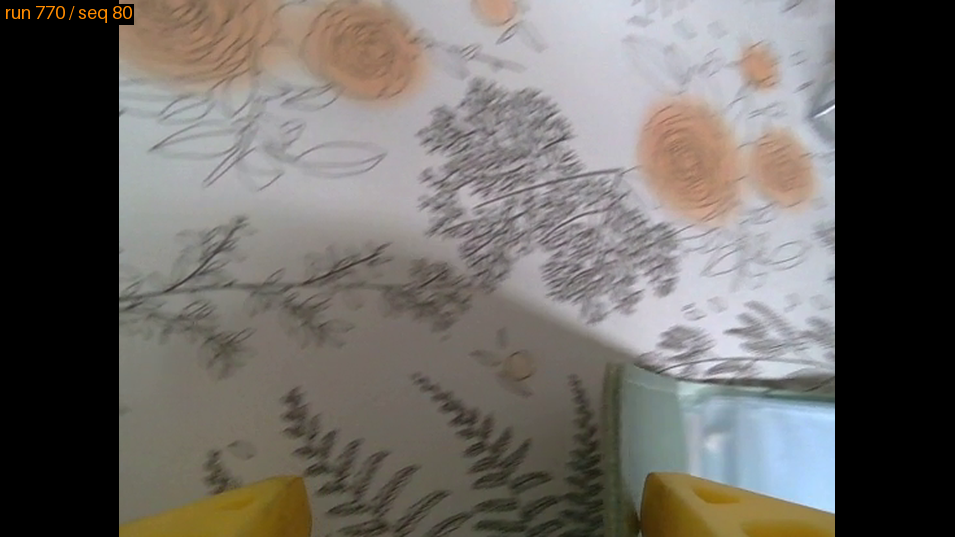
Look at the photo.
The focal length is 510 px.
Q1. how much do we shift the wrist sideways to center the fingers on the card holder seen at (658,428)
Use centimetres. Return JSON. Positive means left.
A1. {"left_cm": -4.9}

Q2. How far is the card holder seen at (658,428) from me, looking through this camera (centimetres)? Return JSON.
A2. {"value_cm": 13.3}

